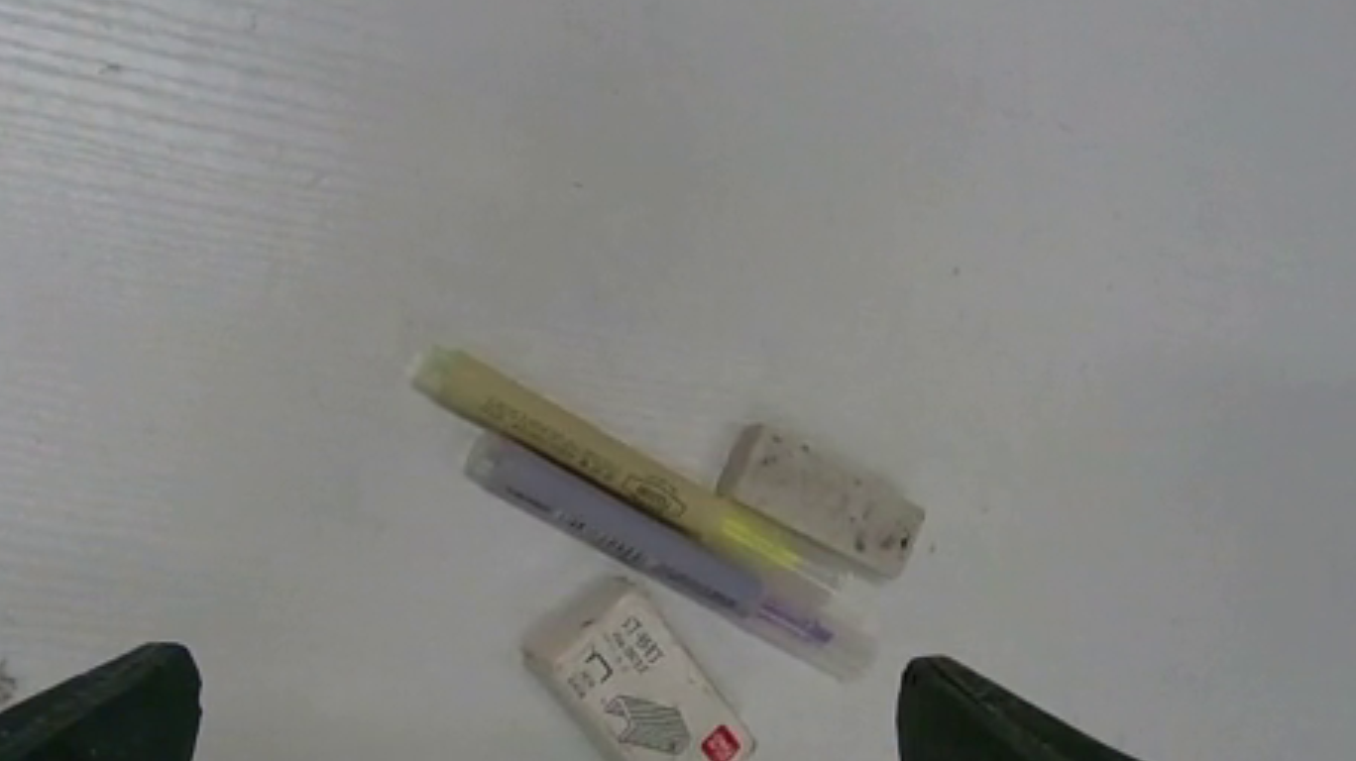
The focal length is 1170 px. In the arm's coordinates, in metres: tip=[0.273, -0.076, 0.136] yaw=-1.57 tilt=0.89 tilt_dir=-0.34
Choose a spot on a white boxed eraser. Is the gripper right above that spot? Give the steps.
White boxed eraser: pixel (643, 697)
Where the gripper would land: (355, 583)
Offset right in the image ≈ 0.065 m
Offset up in the image ≈ -0.027 m
Image right, in the arm's axes = (cos(yaw), sin(yaw)) = (cos(-1.57), sin(-1.57)) = (0.001, -1.000)
Image up, in the arm's axes = (-sin(yaw), cos(yaw)) = (1.000, 0.001)
Move = offset right × image right + offset up × image up = 0.065 × (0.001, -1.000) + (-0.027) × (1.000, 0.001) = (-0.027, -0.065) m
Goal = tip + move = (0.273, -0.076) + (-0.027, -0.065) = (0.246, -0.141) m
Length of the move = √((-0.027)² + (-0.065)²) = 0.070 m
Lined up (within 0.02 m)? 0.070 ≥ 0.02, so no
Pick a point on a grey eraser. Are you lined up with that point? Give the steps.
Grey eraser: pixel (822, 497)
Where the gripper would land: (355, 583)
Offset right in the image ≈ 0.114 m
Offset up in the image ≈ 0.020 m
Image right, in the arm's axes = (cos(yaw), sin(yaw)) = (cos(-1.57), sin(-1.57)) = (0.001, -1.000)
Image up, in the arm's axes = (-sin(yaw), cos(yaw)) = (1.000, 0.001)
Move = offset right × image right + offset up × image up = 0.114 × (0.001, -1.000) + 0.020 × (1.000, 0.001) = (0.020, -0.114) m
Goal = tip + move = (0.273, -0.076) + (0.020, -0.114) = (0.293, -0.190) m
Length of the move = √(0.020² + (-0.114)²) = 0.116 m
Lined up (within 0.02 m)? 0.116 ≥ 0.02, so no
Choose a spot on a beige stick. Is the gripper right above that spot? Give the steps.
Beige stick: pixel (581, 450)
Where the gripper would land: (355, 583)
Offset right in the image ≈ 0.050 m
Offset up in the image ≈ 0.031 m
Image right, in the arm's axes = (cos(yaw), sin(yaw)) = (cos(-1.57), sin(-1.57)) = (0.001, -1.000)
Image up, in the arm's axes = (-sin(yaw), cos(yaw)) = (1.000, 0.001)
Move = offset right × image right + offset up × image up = 0.050 × (0.001, -1.000) + 0.031 × (1.000, 0.001) = (0.031, -0.050) m
Goal = tip + move = (0.273, -0.076) + (0.031, -0.050) = (0.304, -0.126) m
Length of the move = √(0.031² + (-0.050)²) = 0.059 m
Lined up (within 0.02 m)? 0.059 ≥ 0.02, so no
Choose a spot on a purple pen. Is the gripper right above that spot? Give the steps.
Purple pen: pixel (670, 554)
Where the gripper would land: (355, 583)
Offset right in the image ≈ 0.074 m
Offset up in the image ≈ 0.006 m
Image right, in the arm's axes = (cos(yaw), sin(yaw)) = (cos(-1.57), sin(-1.57)) = (0.001, -1.000)
Image up, in the arm's axes = (-sin(yaw), cos(yaw)) = (1.000, 0.001)
Move = offset right × image right + offset up × image up = 0.074 × (0.001, -1.000) + 0.006 × (1.000, 0.001) = (0.006, -0.074) m
Goal = tip + move = (0.273, -0.076) + (0.006, -0.074) = (0.279, -0.150) m
Length of the move = √(0.006² + (-0.074)²) = 0.074 m
Lined up (within 0.02 m)? 0.074 ≥ 0.02, so no
